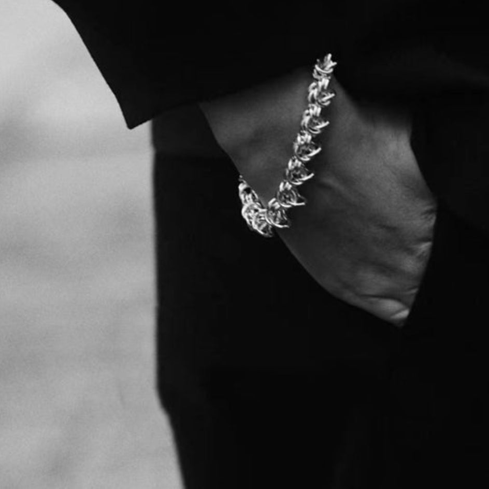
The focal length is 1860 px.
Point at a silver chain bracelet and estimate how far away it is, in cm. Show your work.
Position in the image: (295, 163)
Opposite edges: (260, 233), (335, 63)
Span in pixels = √((335 − 260)² + (233 − 63)²) = 186 px
Actual span ≈ 8.0 cm
Distance from the camera = focal length × actual span / span in pixels = 1860 × 8.0 / 186 = 80.0 cm
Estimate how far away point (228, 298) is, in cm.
89.7
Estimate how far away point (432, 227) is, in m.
0.808
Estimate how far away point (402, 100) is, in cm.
80.0
